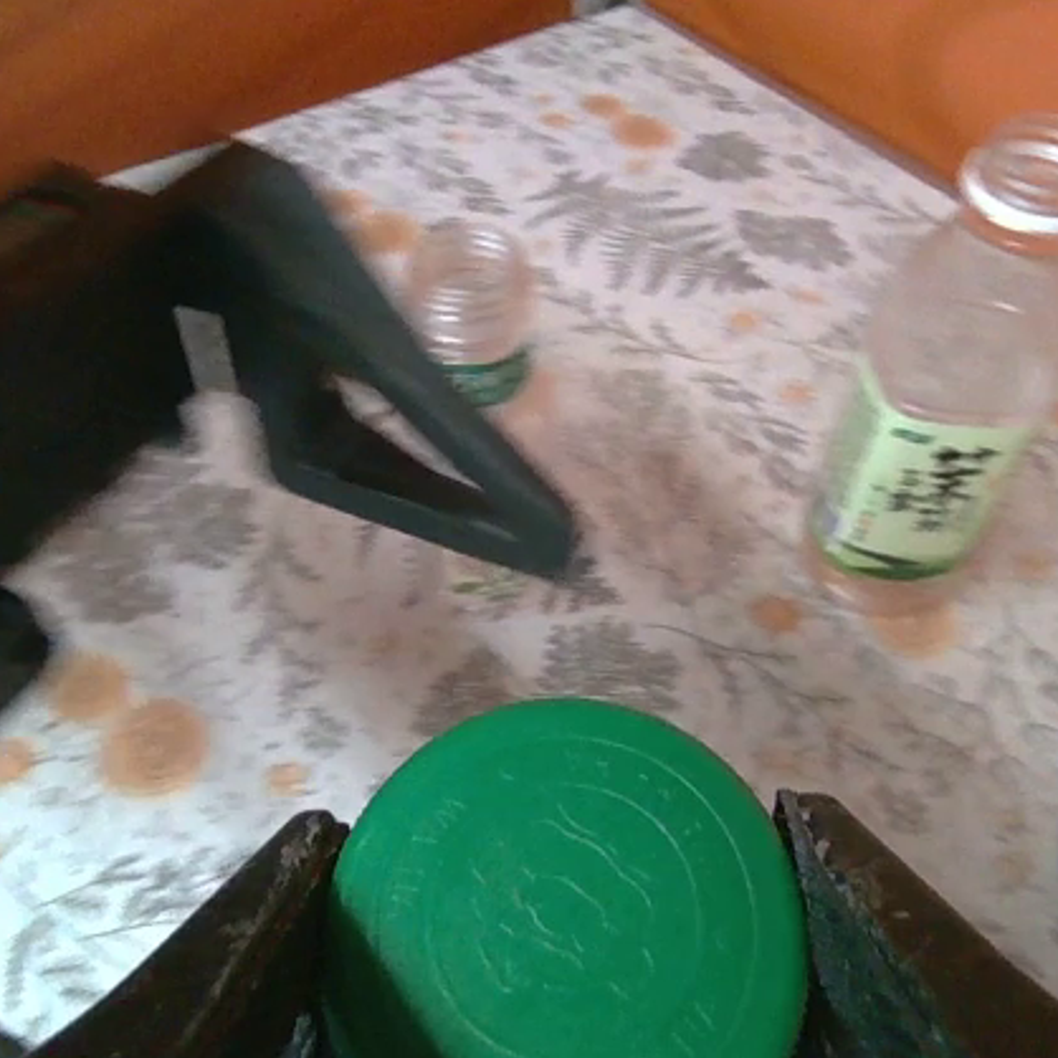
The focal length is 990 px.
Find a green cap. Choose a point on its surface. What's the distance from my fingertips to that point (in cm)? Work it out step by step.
Where the fingertips would meet: pixel (558, 853), depth ≈ 9.6 cm
Green cap: pixel (565, 932), depth ≈ 7.6 cm
Ahead = object depth − fingertip depth = 7.6 − 9.6 = -2.0 cm
Right of the fingertips ≈ 0.0 cm
Down from the fingertips ≈ 0.0 cm
Straight-line distance = √(ahead² + right² + down²) = √((-2.0)² + 0.0² + 0.0²) = 2.0 cm
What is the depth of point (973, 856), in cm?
34.9
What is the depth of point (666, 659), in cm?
39.8
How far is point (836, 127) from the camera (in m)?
0.66
